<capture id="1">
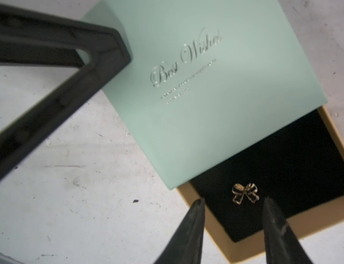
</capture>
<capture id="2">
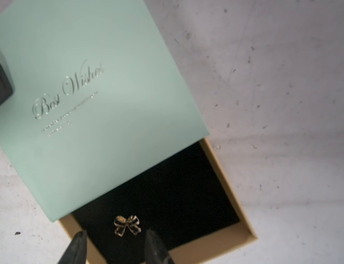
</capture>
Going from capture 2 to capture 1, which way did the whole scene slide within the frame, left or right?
right
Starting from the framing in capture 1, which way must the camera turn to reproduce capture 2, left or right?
right
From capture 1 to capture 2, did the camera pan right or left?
right
